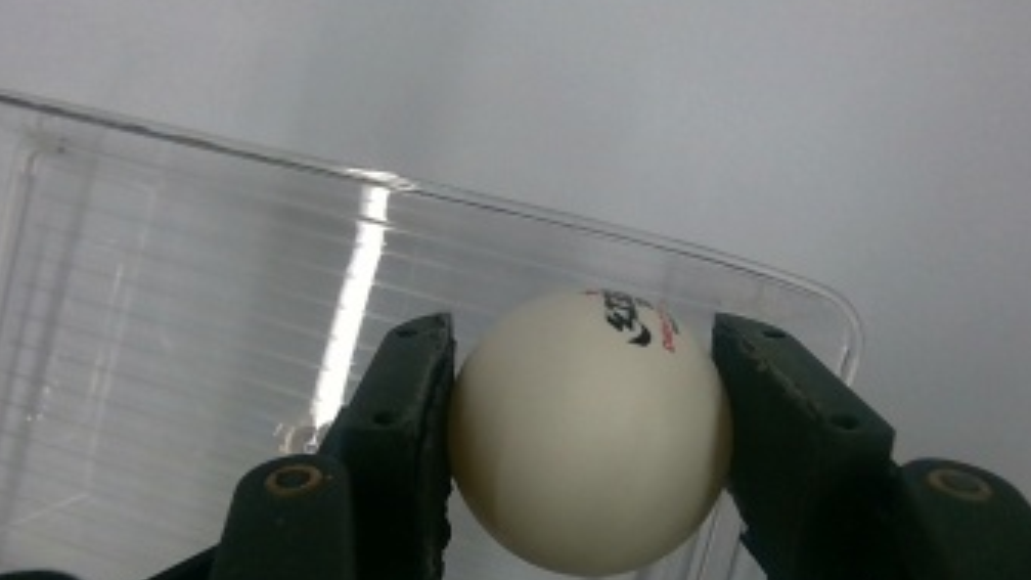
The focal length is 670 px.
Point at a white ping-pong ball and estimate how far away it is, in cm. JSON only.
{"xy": [587, 431], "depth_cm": 7.1}
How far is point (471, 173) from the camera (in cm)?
21.5
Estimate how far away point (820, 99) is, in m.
0.20
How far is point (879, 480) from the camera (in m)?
0.06
